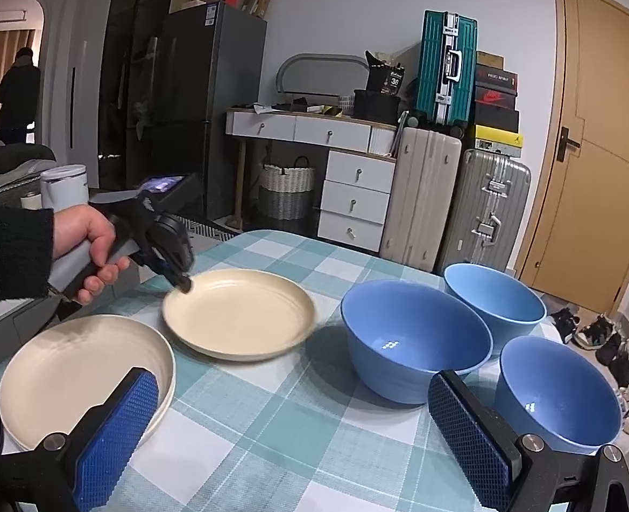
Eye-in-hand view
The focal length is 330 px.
Query: Find the distance between the point at x=405, y=136 and the camera.
Result: about 144.9 cm
Query: How far does the camera sit from the point at x=229, y=457?
Result: about 23.5 cm
Query: distance camera the point at x=315, y=349
Result: about 39.1 cm
Query: Estimate how far the point at x=11, y=340 lies from the point at x=229, y=457 in the physical scene.
Result: about 59.7 cm
Query: Of the two, the point at x=165, y=366 and the point at x=11, y=340, which one is farther back?
Result: the point at x=11, y=340
Query: what is distance of the point at x=283, y=392 to the camera
Result: about 31.8 cm
